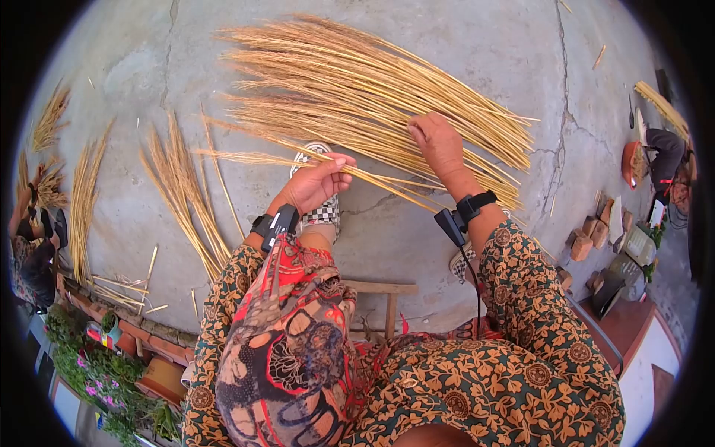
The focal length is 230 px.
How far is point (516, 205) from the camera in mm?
542

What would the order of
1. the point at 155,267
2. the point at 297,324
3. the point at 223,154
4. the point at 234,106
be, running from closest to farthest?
1. the point at 297,324
2. the point at 223,154
3. the point at 234,106
4. the point at 155,267

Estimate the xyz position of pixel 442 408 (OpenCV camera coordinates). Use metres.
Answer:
(0.067, 0.138, 0.132)

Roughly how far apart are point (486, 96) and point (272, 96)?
46.1 centimetres

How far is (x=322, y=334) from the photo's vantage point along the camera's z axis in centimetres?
16.5

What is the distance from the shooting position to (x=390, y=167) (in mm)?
467

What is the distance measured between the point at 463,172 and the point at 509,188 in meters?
0.30

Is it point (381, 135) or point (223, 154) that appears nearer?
point (223, 154)

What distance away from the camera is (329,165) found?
0.35 meters

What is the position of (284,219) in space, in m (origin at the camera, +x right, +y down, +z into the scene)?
(-0.097, -0.017, 0.298)

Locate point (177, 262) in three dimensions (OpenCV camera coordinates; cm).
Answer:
(-53.7, 8.9, 52.7)

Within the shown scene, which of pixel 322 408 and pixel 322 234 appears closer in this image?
pixel 322 408

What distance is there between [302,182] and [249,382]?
29.8 cm

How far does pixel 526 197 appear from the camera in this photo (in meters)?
0.55

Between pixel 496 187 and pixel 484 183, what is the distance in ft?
0.16

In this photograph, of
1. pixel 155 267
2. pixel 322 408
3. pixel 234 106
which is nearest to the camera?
pixel 322 408

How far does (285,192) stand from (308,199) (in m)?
0.04

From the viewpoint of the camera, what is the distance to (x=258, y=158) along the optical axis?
0.34 metres

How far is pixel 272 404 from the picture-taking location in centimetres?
10.8

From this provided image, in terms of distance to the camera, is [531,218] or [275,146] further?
[531,218]

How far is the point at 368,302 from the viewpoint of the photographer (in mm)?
678

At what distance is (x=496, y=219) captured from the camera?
29.4cm

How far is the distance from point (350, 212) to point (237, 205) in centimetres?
26.4
